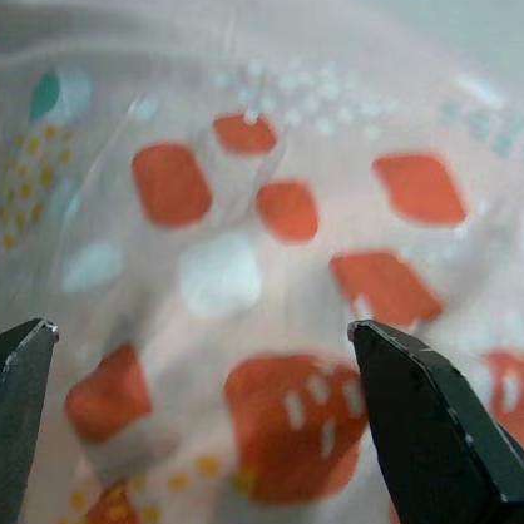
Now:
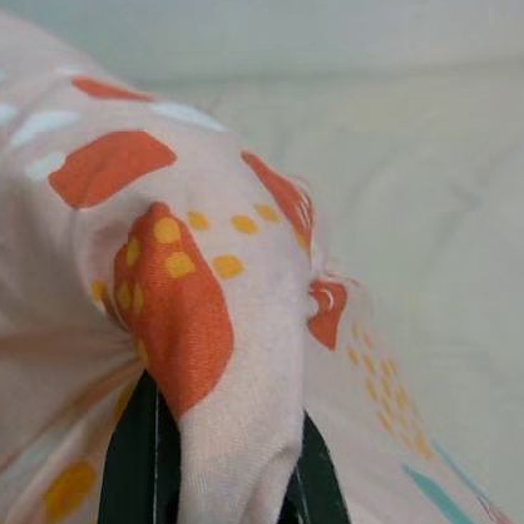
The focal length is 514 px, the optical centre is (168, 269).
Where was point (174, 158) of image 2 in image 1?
moved
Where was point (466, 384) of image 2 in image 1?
out of view
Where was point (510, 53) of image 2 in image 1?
out of view
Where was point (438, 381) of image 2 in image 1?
out of view
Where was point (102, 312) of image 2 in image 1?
moved
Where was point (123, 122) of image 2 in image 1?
moved
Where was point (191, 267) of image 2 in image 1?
moved
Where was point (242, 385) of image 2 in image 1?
moved
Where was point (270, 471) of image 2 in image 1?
moved
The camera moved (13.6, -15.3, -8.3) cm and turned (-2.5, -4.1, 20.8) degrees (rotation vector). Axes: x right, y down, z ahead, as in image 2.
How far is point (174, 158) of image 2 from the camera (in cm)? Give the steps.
Same point in image 1: it moved, so can't triangulate
Depth ≈ 11.5 cm
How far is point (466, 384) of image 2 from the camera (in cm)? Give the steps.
Same point in image 1: out of view, so can't triangulate
Depth ≈ 42.6 cm
